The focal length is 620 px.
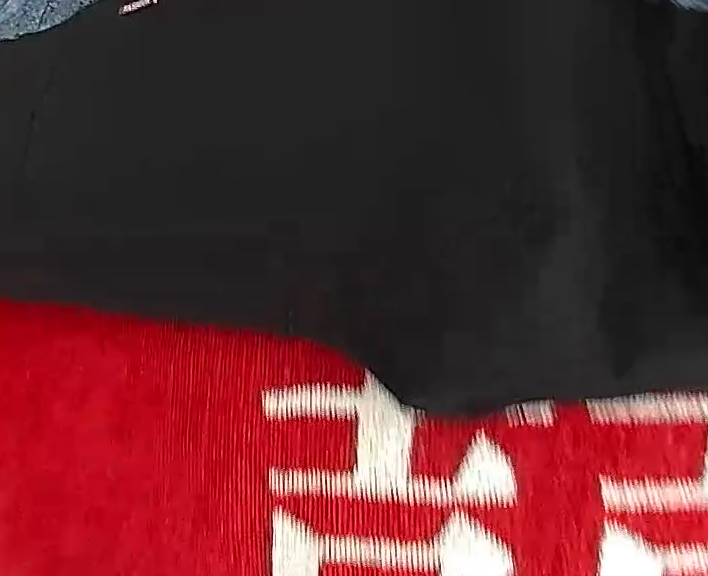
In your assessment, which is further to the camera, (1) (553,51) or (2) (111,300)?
(2) (111,300)

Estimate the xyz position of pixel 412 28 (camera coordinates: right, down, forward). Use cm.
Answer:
(1.6, -8.3, 18.2)

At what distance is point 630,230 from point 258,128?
11.5 cm

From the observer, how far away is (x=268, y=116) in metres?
0.191

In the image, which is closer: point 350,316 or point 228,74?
point 350,316

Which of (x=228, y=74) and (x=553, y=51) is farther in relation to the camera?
(x=228, y=74)

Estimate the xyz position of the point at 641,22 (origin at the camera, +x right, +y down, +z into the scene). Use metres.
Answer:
(0.083, -0.087, 0.163)

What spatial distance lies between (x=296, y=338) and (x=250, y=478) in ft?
0.157

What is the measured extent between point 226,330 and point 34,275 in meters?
0.089

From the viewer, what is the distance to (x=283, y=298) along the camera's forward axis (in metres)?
0.176

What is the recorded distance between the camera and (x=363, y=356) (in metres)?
0.165

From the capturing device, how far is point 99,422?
21.3 centimetres

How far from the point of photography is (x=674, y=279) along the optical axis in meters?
0.138

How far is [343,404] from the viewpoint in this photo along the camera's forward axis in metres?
0.180

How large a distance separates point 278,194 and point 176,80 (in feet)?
0.232

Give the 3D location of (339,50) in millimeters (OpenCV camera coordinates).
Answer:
(-6, -77, 188)

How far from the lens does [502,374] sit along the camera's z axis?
0.479ft

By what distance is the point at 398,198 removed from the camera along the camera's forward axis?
0.167 m

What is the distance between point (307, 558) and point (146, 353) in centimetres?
9.0

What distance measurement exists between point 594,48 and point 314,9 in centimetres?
9.2

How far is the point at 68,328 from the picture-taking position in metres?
0.226
